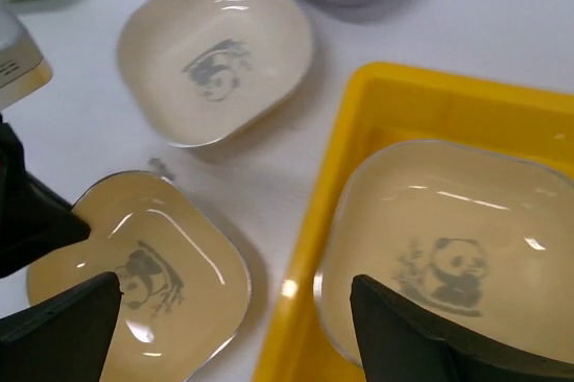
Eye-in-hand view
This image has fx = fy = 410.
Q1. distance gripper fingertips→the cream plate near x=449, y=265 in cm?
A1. 16.4

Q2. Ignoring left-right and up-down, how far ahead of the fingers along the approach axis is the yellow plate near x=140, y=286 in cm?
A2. 9.0

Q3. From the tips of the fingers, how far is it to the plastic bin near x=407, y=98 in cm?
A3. 18.3

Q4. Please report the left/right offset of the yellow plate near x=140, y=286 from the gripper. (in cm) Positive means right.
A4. -8.0

